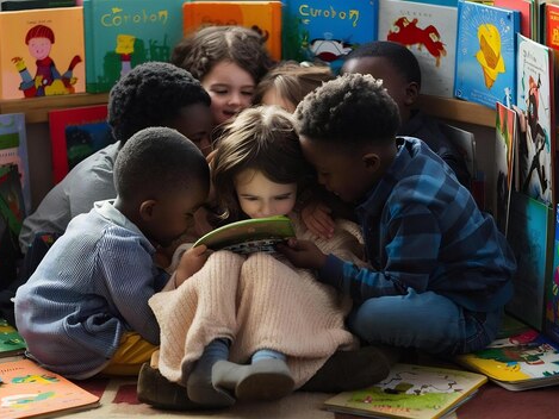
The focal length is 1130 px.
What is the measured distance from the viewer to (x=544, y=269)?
236cm

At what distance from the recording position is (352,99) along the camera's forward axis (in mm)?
2165

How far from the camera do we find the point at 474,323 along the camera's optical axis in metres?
2.27

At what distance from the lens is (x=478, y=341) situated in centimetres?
227

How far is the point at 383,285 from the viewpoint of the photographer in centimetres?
218

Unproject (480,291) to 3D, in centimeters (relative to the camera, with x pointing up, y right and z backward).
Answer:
(-16, 40, -225)

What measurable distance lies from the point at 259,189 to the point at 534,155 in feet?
1.94

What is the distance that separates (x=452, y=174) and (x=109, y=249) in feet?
2.32

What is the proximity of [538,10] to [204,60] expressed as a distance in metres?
0.80

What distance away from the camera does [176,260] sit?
2300mm

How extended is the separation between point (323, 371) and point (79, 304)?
489 millimetres

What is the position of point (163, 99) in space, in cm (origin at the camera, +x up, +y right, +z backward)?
(24, -25, -248)

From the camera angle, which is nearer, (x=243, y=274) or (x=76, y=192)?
(x=243, y=274)

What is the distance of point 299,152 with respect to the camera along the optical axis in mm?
2236

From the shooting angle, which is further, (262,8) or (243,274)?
(262,8)

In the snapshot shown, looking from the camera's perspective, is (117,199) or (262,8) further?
(262,8)

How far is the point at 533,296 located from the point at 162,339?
0.82 m

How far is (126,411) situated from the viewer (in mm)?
2058

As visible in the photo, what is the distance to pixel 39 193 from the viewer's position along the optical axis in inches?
114

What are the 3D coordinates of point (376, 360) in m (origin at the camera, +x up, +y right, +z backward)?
(-0.28, 0.18, -2.11)

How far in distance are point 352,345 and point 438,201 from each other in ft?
1.06
